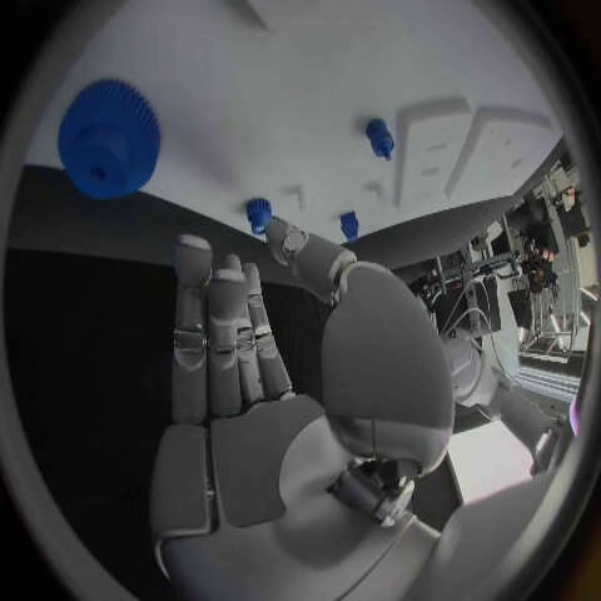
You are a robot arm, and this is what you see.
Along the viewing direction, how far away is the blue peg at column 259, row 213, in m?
I'd estimate 0.130 meters.

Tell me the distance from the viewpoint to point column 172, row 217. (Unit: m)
That's 0.126 meters.

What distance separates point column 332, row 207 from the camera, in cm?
It's 16.3 centimeters away.

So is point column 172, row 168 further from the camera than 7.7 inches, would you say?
No

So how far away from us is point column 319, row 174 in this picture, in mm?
The depth is 118 millimeters.

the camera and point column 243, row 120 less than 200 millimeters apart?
Yes

